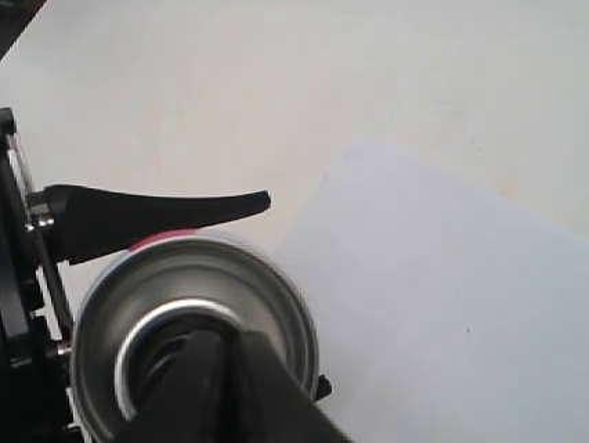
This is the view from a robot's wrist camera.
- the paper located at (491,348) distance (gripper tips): 7in
